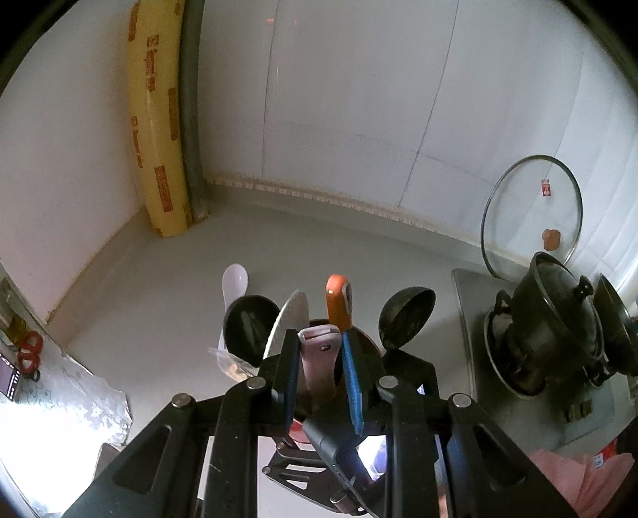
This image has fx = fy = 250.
what is distance of point 164,304 to the camera
Roughly is fine.
Roughly 12 in
what is distance of point 137,296 to the camera
Roughly is fine.
Roughly 12 in
what is distance of point 448,242 to the camera
Roughly is fine.
Roughly 19 in
what is distance of point 329,96 to the camera
Roughly is fine.
Roughly 13 in
what is distance of point 440,159 to the camera
Roughly is fine.
Roughly 15 in
what is distance of point 195,293 to the camera
Roughly is fine.
Roughly 13 in
